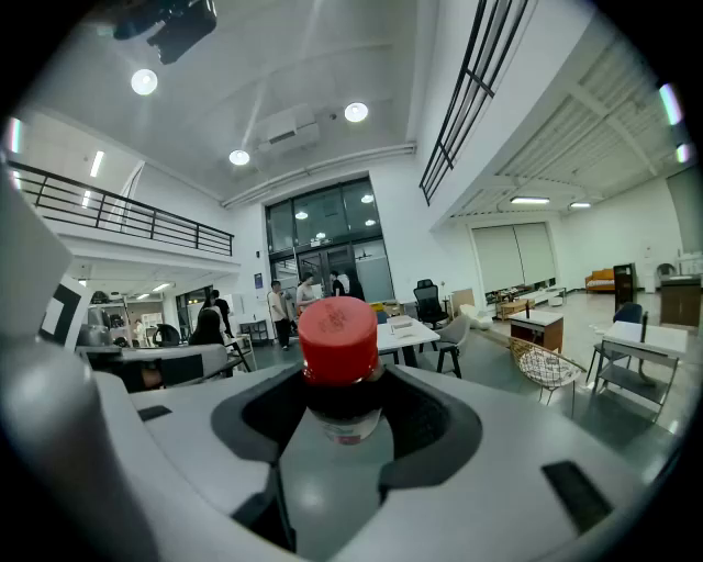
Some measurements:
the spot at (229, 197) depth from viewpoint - 4.42 m
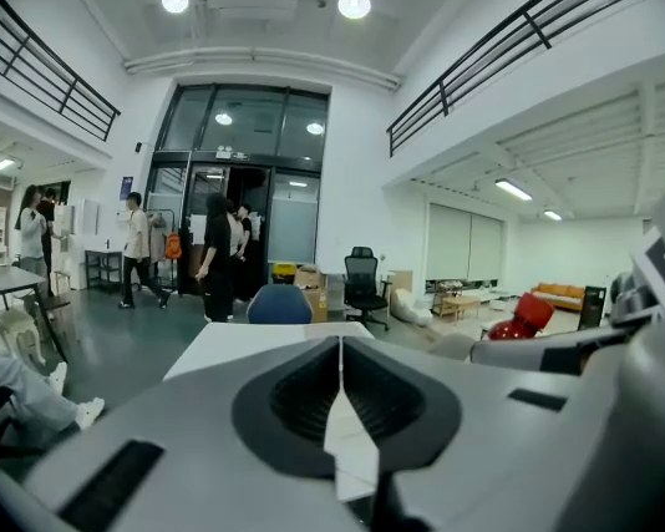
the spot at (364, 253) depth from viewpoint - 2.75 m
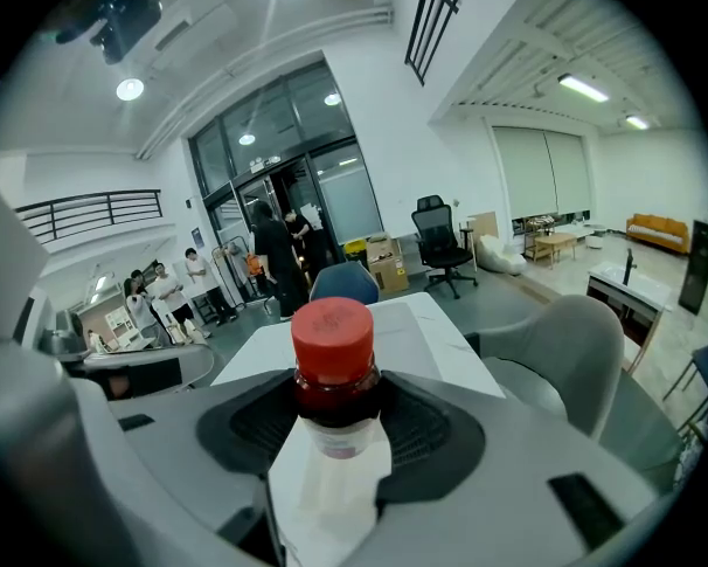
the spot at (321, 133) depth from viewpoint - 2.53 m
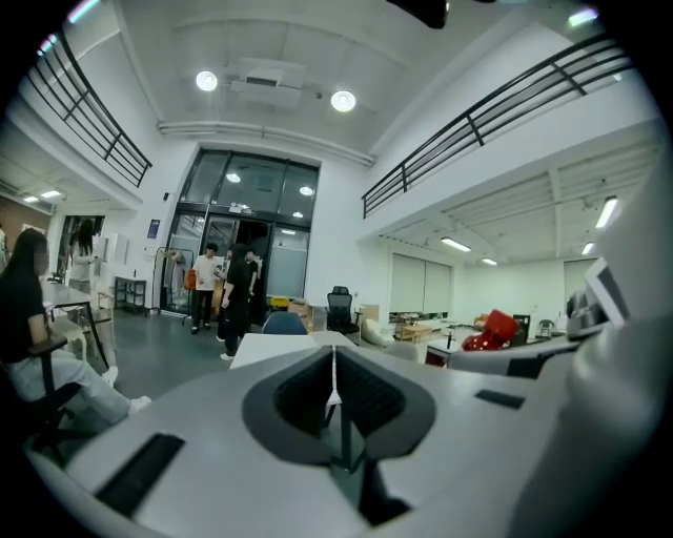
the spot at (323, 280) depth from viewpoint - 3.71 m
